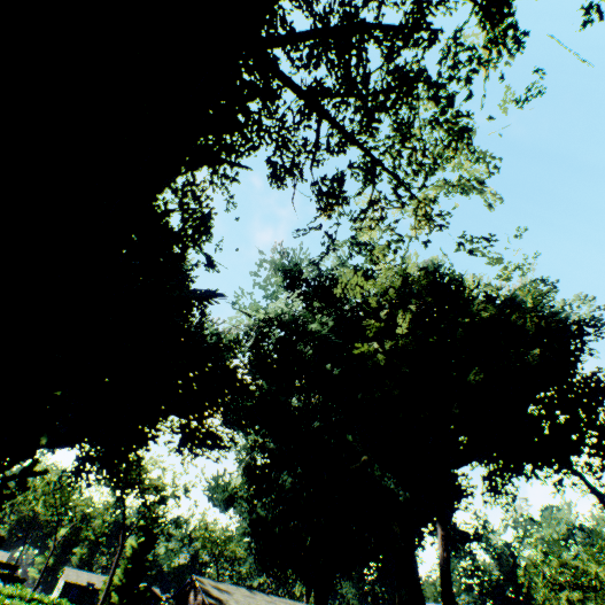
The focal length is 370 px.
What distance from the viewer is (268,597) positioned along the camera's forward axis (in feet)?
145

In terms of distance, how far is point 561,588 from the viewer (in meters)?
53.0

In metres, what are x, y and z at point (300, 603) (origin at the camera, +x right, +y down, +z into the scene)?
(-0.33, 38.06, 46.62)

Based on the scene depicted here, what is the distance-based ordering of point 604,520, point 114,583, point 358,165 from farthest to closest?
point 604,520 → point 114,583 → point 358,165

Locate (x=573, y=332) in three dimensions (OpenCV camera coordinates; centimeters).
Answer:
(1970, 215, 2711)

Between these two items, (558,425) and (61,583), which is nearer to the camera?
(558,425)

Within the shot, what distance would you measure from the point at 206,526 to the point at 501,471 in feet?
221

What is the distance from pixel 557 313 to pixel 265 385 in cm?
2427

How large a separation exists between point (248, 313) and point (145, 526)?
123ft

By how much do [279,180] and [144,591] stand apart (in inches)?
2731

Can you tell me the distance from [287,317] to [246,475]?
1950cm

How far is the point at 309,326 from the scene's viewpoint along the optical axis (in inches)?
1104

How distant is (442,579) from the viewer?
71.7 feet

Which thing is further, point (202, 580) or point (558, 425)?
point (202, 580)

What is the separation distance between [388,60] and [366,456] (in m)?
28.2

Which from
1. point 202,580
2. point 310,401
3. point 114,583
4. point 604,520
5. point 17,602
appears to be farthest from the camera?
point 604,520

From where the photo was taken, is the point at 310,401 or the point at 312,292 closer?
the point at 310,401

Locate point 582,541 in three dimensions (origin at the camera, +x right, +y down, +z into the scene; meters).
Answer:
(57.73, 49.22, 76.98)

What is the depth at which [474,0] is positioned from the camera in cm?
703

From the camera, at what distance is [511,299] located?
1236 inches

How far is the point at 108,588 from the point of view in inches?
1697

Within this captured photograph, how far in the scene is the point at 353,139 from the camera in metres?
8.25

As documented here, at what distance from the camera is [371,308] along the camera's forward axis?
2951cm
